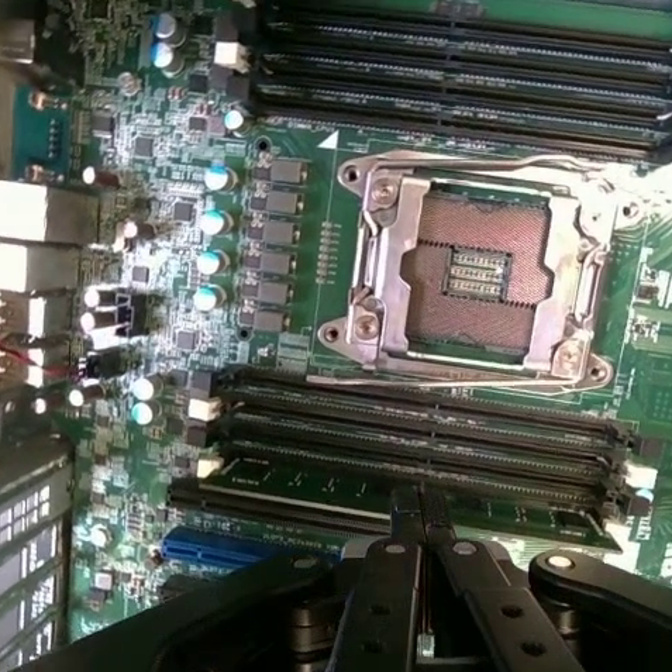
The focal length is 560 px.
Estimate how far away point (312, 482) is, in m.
0.187
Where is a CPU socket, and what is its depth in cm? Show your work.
Pixel: (481, 264)
Endpoints: (357, 253), (600, 283)
Size in the image = sqrt((600 - 357)**2 + (283 - 253)**2) = 245 px
True size ~ 8.2 cm
Distance from the camera = focal length * true size / size in the image = 560 * 8.2 / 245 = 18.7 cm
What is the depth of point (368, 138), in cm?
18.7
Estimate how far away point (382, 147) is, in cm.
18.7
